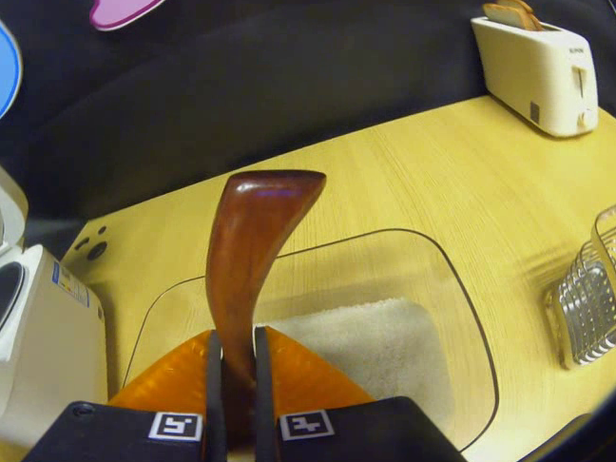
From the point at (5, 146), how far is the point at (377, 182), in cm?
61.7 cm

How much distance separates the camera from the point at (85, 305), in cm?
27.1 cm

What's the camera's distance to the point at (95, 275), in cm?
44.0 cm

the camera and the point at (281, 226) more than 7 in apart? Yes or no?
No

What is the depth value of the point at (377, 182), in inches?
15.7 in

